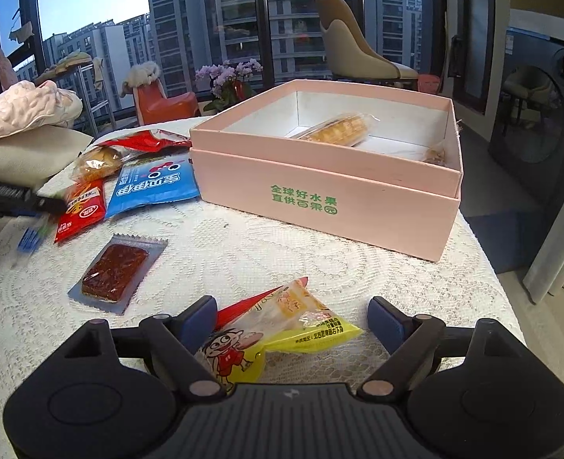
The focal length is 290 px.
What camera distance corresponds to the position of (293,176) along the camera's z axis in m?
0.192

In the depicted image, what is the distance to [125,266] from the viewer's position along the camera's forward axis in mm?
194

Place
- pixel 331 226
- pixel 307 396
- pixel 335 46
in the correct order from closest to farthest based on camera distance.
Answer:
1. pixel 307 396
2. pixel 331 226
3. pixel 335 46

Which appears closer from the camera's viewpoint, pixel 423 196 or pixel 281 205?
pixel 423 196

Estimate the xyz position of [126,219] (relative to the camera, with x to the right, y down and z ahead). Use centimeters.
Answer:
(-14.5, -1.0, 24.8)

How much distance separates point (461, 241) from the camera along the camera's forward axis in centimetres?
19.6

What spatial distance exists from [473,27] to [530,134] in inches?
36.14

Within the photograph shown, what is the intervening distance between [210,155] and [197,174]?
0.098 ft

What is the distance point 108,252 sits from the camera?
8.13 inches

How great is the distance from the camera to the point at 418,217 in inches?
6.72

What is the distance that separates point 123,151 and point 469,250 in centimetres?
36.9

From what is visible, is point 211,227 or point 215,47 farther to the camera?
point 215,47

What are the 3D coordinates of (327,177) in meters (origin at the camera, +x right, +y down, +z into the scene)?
(0.029, -0.033, 0.182)

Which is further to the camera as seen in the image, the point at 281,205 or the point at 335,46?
the point at 335,46

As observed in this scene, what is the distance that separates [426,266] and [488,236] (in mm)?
1034

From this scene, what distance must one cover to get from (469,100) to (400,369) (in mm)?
2236

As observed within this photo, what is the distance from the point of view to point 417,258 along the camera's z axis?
0.615 feet

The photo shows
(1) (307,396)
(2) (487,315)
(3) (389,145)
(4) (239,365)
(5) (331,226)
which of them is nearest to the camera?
(1) (307,396)

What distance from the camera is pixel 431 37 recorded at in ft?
5.709

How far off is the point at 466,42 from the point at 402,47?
0.599m

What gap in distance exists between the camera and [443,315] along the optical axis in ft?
0.491

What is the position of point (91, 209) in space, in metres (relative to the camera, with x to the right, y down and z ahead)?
(-0.193, -0.020, 0.252)

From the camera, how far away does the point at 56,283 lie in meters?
0.188
